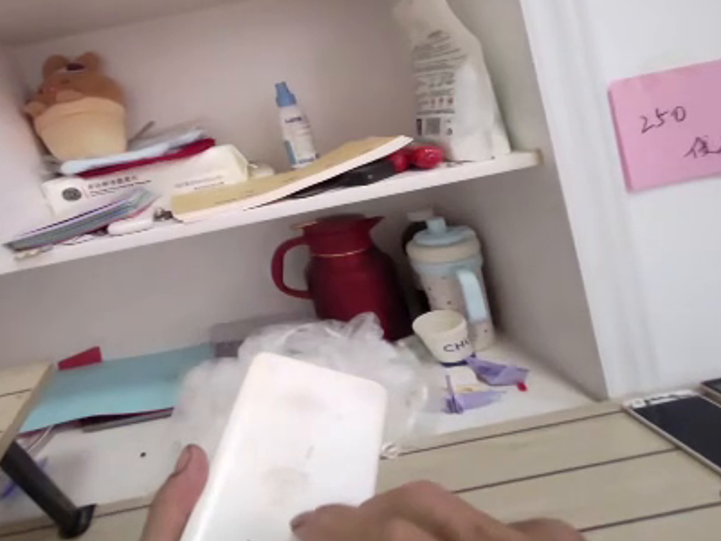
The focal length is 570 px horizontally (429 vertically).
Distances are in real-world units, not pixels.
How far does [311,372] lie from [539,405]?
46.0cm

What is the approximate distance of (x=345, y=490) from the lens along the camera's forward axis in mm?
295

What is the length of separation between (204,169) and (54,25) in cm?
35.0

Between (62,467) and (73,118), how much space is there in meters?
0.580

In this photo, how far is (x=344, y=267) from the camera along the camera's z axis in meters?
0.859

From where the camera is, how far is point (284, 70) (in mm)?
805

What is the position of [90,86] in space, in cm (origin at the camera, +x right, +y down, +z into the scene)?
(-36.8, -33.5, 69.6)

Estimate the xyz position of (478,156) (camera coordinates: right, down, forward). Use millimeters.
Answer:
(117, -153, 596)

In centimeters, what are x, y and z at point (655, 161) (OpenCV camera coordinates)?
(27.5, -14.2, 59.9)

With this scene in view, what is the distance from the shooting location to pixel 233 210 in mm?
554

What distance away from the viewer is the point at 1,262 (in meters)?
0.512

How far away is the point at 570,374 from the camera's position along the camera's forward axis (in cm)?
76.7

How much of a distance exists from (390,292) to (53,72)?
0.648 m

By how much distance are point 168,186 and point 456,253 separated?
0.398m

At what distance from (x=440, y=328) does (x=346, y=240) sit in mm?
198

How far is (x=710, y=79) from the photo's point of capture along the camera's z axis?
58.1 centimetres

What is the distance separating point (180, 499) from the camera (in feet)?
0.875

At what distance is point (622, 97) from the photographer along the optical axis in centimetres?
56.1
